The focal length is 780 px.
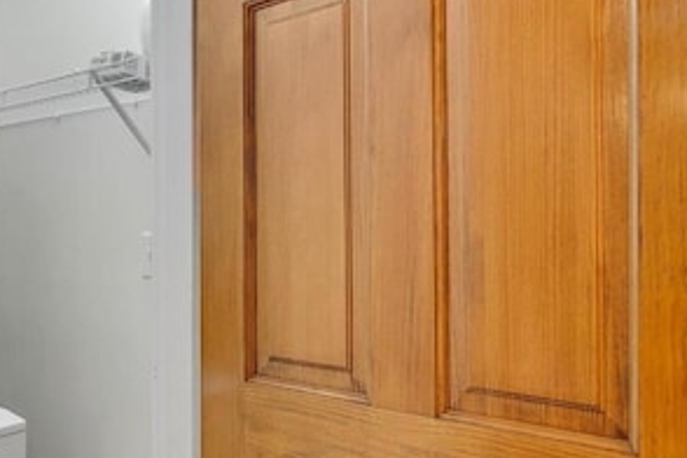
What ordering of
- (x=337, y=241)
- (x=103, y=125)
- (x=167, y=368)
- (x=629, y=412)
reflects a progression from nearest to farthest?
(x=629, y=412) → (x=337, y=241) → (x=167, y=368) → (x=103, y=125)

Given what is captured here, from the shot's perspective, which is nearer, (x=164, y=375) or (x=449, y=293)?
(x=449, y=293)

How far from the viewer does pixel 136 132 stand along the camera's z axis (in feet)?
6.18

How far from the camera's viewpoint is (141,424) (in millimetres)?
1991

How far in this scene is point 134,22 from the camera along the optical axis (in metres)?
2.03

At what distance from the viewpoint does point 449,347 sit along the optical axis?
3.37 feet

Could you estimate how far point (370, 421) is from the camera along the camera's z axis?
1087 mm

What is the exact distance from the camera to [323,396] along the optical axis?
1139 mm

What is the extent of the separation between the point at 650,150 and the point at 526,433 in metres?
0.34

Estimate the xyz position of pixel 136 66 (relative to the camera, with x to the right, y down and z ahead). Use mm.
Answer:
(-475, -372, 1741)

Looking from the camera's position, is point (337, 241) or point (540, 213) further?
point (337, 241)

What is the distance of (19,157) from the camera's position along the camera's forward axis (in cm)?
226

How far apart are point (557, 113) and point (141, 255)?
129 cm

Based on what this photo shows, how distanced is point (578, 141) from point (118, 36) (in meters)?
1.48

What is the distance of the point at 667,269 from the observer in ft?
2.86

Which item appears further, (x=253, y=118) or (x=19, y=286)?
(x=19, y=286)

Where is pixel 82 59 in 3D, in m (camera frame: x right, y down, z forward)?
(-0.74, -0.48, 2.13)

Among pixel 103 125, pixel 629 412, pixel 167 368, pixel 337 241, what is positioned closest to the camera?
pixel 629 412

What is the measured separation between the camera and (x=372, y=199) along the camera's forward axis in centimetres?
108

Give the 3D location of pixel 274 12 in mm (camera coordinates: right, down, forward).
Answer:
(-111, -331, 1211)

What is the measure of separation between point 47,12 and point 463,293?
5.65 feet

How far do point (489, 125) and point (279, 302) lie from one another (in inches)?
16.2

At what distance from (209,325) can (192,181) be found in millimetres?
256
